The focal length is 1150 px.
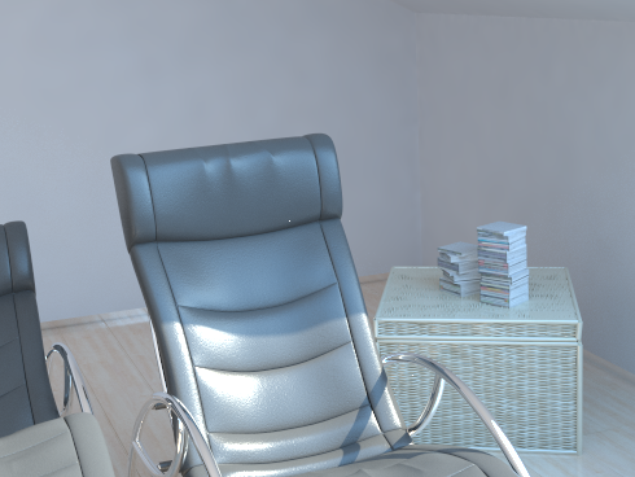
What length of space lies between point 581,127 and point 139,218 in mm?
2319

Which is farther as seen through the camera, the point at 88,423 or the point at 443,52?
the point at 443,52

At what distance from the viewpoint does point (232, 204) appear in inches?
146

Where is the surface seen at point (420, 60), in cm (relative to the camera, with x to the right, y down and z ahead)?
(57, -99, 643)

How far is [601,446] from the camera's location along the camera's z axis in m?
4.39

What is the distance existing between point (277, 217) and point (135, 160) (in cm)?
50

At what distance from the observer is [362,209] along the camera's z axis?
6544 mm

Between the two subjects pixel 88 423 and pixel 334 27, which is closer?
pixel 88 423

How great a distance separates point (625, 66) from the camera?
4.75 metres

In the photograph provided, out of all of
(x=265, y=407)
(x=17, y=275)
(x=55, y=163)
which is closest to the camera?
(x=265, y=407)

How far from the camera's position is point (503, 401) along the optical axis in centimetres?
433

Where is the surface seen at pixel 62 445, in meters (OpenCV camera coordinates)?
(-0.62, 0.50, 2.76)

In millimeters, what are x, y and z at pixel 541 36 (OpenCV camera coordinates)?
(1003, -912, 5286)

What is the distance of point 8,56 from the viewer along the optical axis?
5649 mm

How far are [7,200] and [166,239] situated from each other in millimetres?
2436

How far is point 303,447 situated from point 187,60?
304cm

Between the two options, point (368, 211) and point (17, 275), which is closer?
point (17, 275)

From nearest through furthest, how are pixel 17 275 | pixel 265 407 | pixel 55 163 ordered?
pixel 265 407, pixel 17 275, pixel 55 163

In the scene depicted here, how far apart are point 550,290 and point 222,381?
5.38 feet

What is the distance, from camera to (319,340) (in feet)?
11.9

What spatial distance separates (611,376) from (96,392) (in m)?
2.23

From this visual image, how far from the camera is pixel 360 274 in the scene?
6625 millimetres

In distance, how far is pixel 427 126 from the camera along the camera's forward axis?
6.46 meters
